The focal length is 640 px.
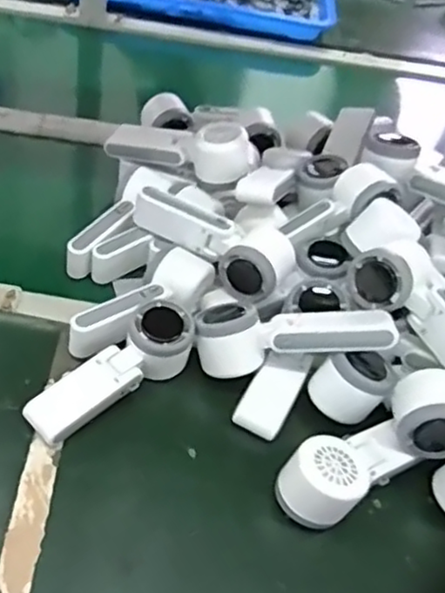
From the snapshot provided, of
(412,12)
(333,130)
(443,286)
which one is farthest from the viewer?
(412,12)

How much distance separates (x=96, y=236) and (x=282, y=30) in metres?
0.675

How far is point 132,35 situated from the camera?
1.125m

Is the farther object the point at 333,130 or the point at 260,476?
the point at 333,130

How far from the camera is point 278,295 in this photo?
65.6cm

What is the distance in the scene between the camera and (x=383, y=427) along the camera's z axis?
565 millimetres

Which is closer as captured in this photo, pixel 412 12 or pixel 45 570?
pixel 45 570

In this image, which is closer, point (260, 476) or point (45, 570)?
point (45, 570)

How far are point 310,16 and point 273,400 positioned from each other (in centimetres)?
88.1

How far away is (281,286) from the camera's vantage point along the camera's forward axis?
2.168 ft

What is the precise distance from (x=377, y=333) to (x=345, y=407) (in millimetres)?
74

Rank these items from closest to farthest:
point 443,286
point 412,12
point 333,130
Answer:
point 443,286
point 333,130
point 412,12

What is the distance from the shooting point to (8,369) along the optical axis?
21.36 inches

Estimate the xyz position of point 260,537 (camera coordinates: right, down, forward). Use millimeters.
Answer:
(29, 193, 498)

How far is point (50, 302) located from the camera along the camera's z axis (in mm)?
620

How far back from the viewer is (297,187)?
76.3cm

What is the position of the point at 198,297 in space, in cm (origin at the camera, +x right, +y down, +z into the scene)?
(-2.7, 0.4, 63.5)

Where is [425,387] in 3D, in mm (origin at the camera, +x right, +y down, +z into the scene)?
(161, 78, 552)

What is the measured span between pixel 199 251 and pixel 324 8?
78.9 cm

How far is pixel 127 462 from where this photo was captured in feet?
1.697

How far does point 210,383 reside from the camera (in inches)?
23.11

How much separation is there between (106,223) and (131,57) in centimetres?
74.5

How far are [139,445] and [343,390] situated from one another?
190mm
